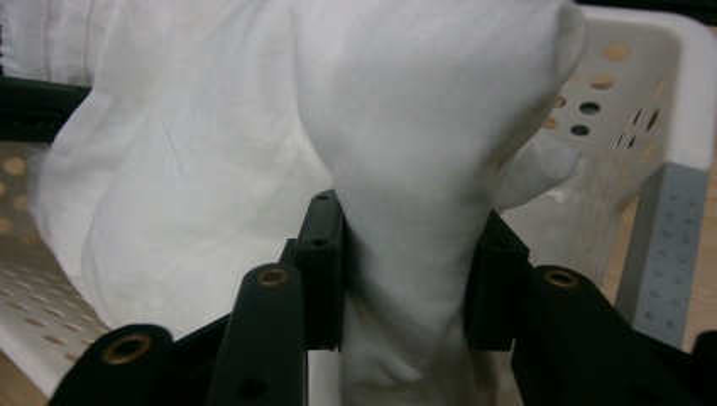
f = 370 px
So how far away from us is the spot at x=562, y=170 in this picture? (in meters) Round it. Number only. 0.11
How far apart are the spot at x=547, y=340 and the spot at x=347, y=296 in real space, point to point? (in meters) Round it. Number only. 0.04
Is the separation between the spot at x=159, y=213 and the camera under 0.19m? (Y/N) Y
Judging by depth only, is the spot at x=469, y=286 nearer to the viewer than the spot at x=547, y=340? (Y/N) N
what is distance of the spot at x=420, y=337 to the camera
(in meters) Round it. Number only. 0.08
